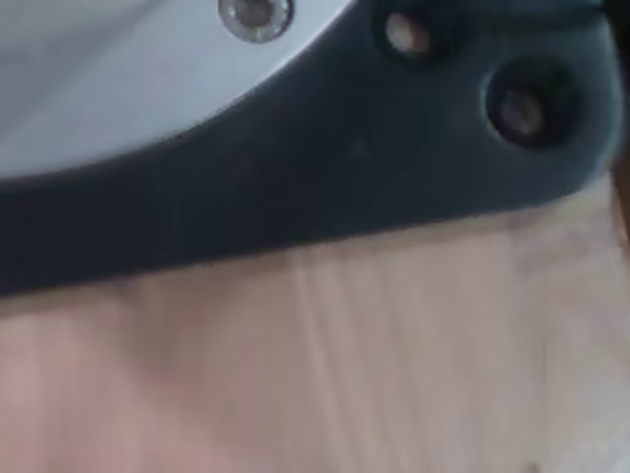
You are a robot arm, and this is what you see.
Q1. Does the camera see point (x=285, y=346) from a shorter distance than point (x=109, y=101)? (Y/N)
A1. N.

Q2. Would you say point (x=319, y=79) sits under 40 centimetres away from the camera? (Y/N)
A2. Y.

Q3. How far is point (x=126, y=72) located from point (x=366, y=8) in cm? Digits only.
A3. 3.2

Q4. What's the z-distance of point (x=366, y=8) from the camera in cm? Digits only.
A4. 17.1

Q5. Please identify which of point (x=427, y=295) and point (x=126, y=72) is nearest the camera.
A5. point (x=126, y=72)

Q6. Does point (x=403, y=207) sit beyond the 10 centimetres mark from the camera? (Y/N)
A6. Y.

